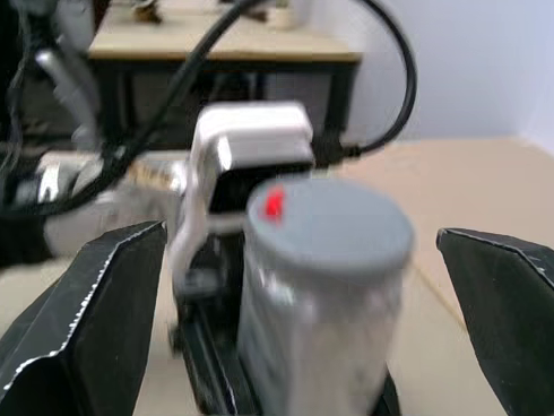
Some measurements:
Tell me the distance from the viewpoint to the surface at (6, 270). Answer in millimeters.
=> approximately 290 millimeters
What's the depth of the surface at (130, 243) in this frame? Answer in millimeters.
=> approximately 81 millimeters
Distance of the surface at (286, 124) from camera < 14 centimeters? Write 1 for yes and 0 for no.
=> 0
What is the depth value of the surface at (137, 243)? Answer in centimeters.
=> approximately 8.4 centimeters
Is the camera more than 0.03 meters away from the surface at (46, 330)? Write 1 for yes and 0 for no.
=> 1
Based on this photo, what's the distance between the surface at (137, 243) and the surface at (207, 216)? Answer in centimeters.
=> approximately 10.9 centimeters
